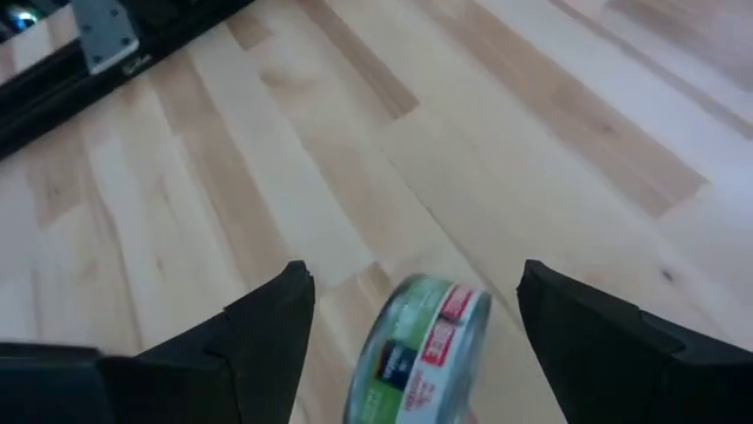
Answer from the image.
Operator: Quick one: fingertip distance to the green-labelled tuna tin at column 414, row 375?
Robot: 32mm from the fingertips.
